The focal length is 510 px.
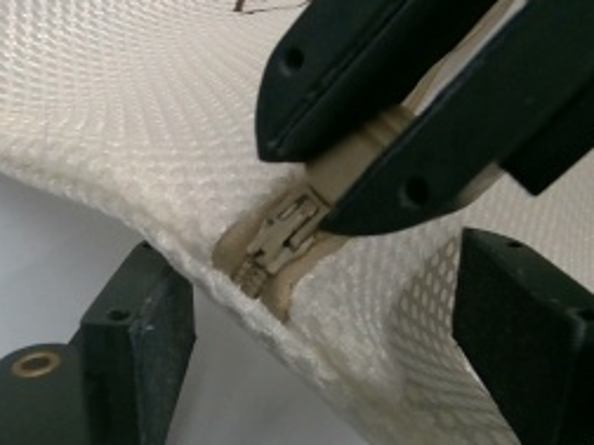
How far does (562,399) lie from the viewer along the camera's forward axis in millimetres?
65

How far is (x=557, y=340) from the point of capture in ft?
0.218

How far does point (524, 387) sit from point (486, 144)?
1.57 inches

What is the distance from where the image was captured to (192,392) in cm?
11.7

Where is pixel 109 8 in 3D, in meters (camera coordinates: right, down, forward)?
(-0.058, -0.067, 0.158)

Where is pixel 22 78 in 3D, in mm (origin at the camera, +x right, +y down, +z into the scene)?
(-64, -34, 117)

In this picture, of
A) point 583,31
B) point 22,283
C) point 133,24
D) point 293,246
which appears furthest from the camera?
point 133,24

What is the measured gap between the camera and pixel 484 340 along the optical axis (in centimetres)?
8.3

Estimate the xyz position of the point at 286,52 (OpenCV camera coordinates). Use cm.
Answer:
(-0.1, -2.0, 6.1)

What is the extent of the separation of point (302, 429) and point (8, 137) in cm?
9.2

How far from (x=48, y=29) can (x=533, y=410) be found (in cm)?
14.1

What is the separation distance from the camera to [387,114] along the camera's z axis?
0.067 meters

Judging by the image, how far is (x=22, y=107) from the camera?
0.357ft

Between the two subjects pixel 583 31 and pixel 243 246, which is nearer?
pixel 583 31

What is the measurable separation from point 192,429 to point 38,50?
0.331ft

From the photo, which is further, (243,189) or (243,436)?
(243,436)

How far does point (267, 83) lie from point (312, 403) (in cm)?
9.0

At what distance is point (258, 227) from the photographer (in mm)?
76

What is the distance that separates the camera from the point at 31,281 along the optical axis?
0.379 feet

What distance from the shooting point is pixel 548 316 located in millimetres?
68

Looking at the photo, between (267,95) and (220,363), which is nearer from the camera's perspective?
(267,95)

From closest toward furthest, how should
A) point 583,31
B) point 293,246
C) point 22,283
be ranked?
point 583,31, point 293,246, point 22,283

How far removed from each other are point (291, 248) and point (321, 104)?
0.071 feet
